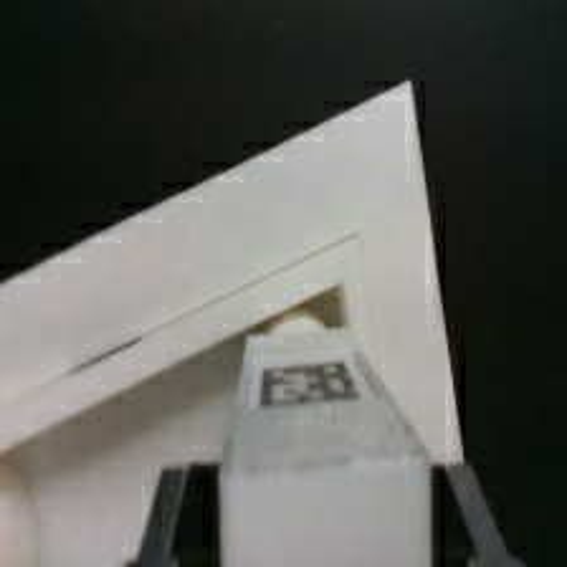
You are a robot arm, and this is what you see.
[request] How far away from the viewer does the surface at x=294, y=203 sit?
A. 0.119 m
B. 0.063 m
C. 0.033 m
[reply] A.
[request] How far away from the viewer does the surface at x=196, y=335 sit?
A. 0.189 m
B. 0.123 m
[reply] B.
[request] How far away from the viewer does the surface at x=196, y=236 sit?
A. 0.179 m
B. 0.265 m
C. 0.120 m
[reply] C.
